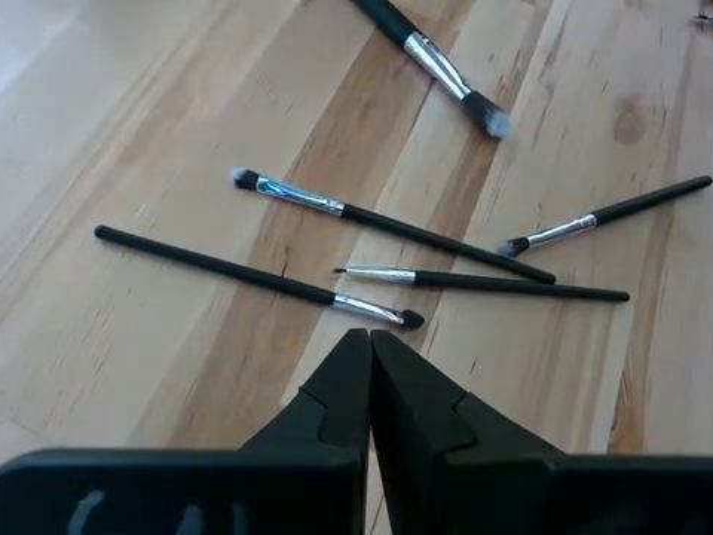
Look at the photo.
Is the surface at (395, 404) at a shallower depth than the surface at (544, 347)? Yes or no? -> Yes.
So how far away from us is the surface at (427, 323) in this picture? Reply in plain English. -> The surface at (427, 323) has a depth from the camera of 21.1 cm.
depth from camera for the surface at (704, 253)
Reply in plain English. -> The surface at (704, 253) appears at a camera distance of 25.3 cm.
Need depth of the surface at (508, 300) from the camera. Reply in plain English. -> The distance from the camera to the surface at (508, 300) is 22.2 cm.
